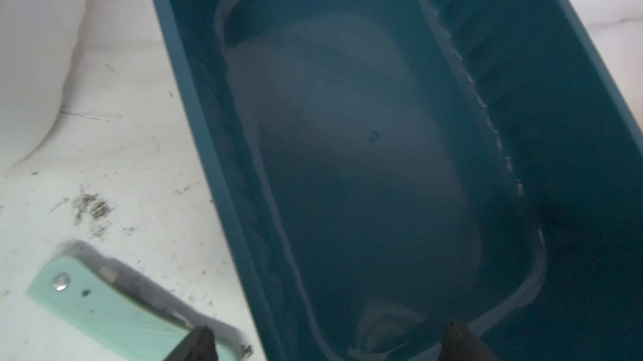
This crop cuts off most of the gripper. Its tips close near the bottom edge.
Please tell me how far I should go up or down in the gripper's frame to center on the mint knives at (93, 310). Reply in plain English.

You'd move 3.2 cm down.

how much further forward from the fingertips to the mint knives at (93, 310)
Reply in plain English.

3.7 cm along the approach axis.

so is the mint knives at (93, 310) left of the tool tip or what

Yes

